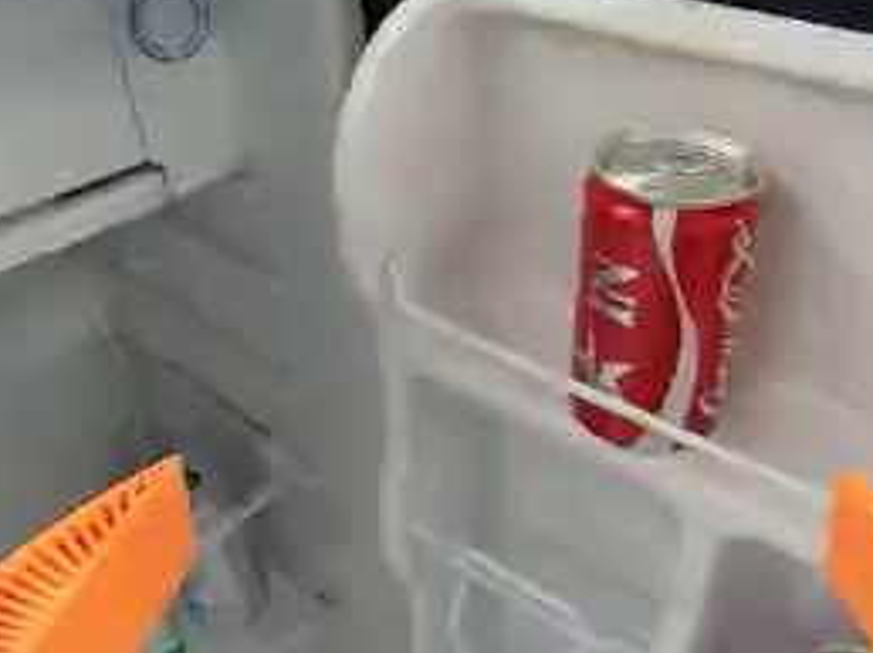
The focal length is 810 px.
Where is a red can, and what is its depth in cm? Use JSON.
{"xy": [671, 197], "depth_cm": 23.9}
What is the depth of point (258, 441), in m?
0.615
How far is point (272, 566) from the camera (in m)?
0.688
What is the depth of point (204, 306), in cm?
57.5
